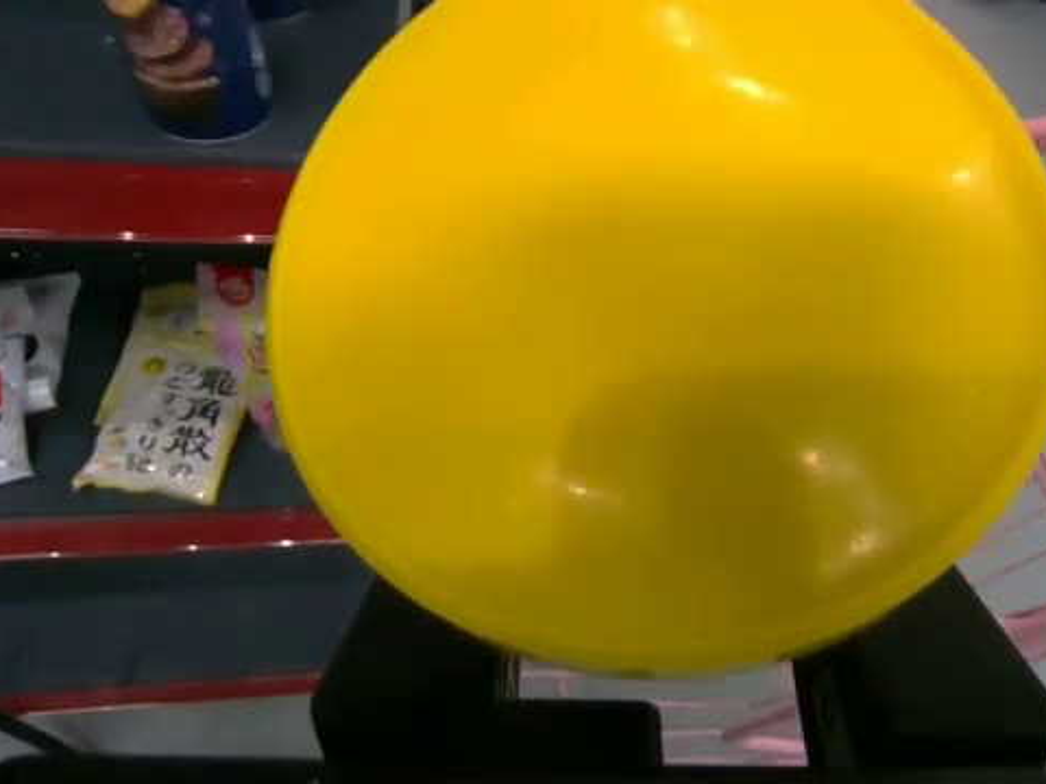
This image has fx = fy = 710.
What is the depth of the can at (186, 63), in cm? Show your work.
Actual size ~ 6.3 cm
Edges: (135, 80), (257, 40)
Apparent size = sqrt((257 - 135)**2 + (80 - 40)**2) = 128 px
Distance = focal length * actual size / apparent size = 710 * 6.3 / 128 = 34.9 cm
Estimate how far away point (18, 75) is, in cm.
39.4
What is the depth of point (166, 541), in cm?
70.1
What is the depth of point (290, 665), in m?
0.995
